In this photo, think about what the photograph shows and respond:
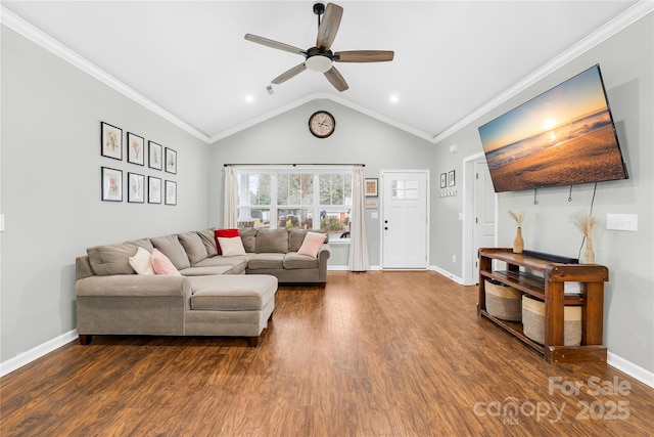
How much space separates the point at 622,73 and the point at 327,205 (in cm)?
457

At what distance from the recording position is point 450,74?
12.3ft

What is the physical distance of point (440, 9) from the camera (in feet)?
9.30

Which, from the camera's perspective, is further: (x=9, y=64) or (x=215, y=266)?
(x=215, y=266)

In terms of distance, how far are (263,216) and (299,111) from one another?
7.34 feet

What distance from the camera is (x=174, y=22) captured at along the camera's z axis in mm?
2854

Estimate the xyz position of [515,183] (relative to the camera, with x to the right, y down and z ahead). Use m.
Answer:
(2.04, -0.38, 3.29)

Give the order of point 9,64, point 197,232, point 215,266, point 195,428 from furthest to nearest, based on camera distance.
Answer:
1. point 197,232
2. point 215,266
3. point 9,64
4. point 195,428

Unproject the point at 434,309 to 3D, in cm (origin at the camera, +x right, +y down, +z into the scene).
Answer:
(129, 109, 362)

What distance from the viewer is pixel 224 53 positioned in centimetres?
360

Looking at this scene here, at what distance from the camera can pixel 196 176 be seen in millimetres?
5555

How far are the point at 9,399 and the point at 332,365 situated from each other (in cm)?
202

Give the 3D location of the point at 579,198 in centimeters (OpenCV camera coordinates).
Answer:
(217, -18, 260)

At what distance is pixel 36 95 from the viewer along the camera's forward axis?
2.44 meters

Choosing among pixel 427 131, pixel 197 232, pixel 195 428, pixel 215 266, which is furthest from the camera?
pixel 427 131

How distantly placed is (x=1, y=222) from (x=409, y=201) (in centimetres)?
560

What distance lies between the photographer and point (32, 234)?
2400 millimetres

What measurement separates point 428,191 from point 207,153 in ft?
14.7

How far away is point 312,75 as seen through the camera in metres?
5.09

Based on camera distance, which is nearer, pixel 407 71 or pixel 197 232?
pixel 407 71

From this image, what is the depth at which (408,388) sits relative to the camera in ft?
6.51

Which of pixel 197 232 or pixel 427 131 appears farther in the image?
pixel 427 131

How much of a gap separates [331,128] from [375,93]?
1190mm
